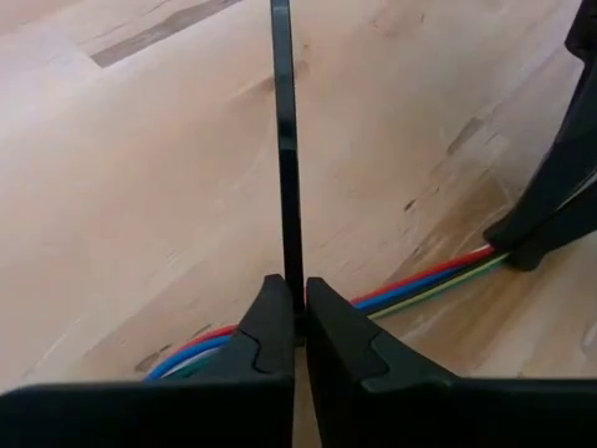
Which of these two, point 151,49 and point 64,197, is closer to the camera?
point 64,197

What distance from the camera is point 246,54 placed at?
0.507 ft

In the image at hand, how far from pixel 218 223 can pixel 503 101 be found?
0.12 m

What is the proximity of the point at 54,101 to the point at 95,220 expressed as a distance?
51 mm

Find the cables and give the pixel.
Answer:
(422, 280)

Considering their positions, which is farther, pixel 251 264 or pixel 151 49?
pixel 151 49

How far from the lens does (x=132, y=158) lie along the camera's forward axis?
0.406 ft

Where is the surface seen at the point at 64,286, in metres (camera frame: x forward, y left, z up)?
(0.101, 0.062, -0.017)

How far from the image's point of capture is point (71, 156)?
12.1 centimetres

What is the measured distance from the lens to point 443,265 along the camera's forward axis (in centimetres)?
12.3

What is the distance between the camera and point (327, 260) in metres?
0.12

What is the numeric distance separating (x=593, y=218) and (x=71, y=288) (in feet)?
0.49

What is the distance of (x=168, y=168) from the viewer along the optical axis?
124 mm

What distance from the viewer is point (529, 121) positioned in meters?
0.16

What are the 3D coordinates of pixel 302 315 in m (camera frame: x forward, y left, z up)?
(0.086, -0.001, -0.020)

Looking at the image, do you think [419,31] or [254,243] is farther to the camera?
[419,31]

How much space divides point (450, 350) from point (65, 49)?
164 mm

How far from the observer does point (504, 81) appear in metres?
0.17

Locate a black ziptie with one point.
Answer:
[284,137]
